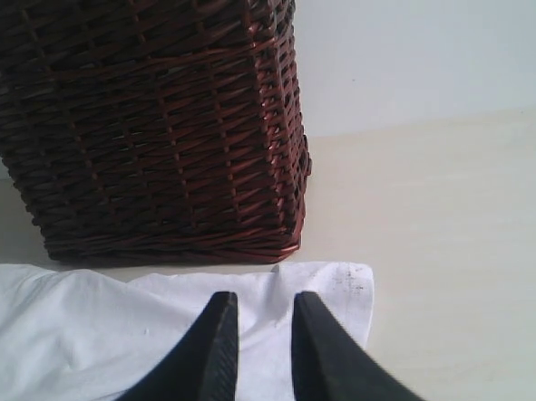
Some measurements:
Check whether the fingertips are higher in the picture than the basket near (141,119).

no

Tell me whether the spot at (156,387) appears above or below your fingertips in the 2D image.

below

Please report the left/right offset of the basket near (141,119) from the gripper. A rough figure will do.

4 inches to the left

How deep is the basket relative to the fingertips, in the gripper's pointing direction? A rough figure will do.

approx. 11 inches

